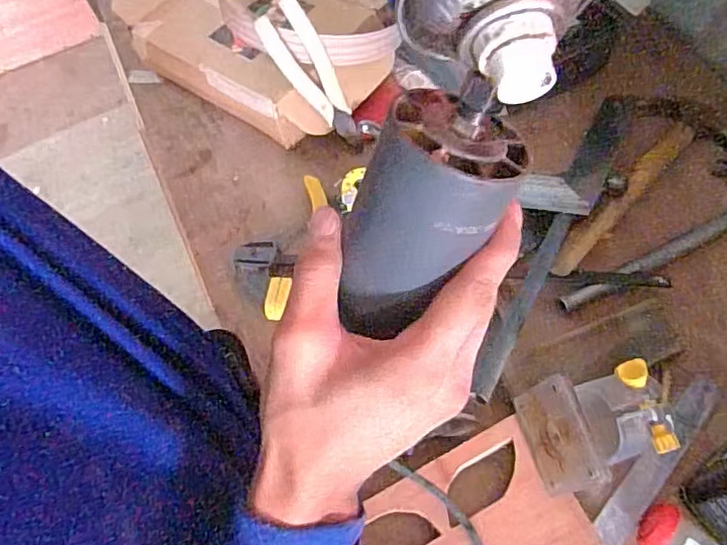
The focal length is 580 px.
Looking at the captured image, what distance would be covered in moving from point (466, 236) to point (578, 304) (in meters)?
0.401

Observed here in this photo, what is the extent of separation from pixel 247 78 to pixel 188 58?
0.289ft

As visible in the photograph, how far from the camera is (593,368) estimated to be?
0.546m

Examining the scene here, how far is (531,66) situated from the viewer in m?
0.157

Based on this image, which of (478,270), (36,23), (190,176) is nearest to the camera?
(478,270)

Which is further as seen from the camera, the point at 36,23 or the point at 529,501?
the point at 36,23

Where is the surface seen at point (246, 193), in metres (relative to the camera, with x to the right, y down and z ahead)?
(-0.143, -0.099, 0.729)

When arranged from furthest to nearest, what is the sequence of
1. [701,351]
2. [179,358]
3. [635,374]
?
[701,351] → [635,374] → [179,358]

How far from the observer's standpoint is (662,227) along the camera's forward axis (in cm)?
62.8

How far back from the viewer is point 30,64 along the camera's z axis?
6.678ft

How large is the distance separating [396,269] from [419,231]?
0.081 ft

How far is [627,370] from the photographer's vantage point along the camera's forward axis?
0.485 metres

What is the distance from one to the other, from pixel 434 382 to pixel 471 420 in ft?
1.074

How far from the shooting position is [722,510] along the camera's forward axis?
44.7 cm

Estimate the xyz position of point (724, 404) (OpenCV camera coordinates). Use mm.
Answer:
(362, 133, 552)

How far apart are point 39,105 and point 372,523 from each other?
199.0 cm

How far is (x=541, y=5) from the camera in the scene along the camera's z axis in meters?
0.150

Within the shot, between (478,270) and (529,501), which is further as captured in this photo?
(529,501)

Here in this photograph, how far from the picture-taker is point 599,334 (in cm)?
56.4

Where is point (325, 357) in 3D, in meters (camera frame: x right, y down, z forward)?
(-0.016, 0.037, 0.252)

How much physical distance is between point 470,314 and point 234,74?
591mm

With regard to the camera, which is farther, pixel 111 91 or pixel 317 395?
pixel 111 91

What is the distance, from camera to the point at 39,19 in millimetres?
1976
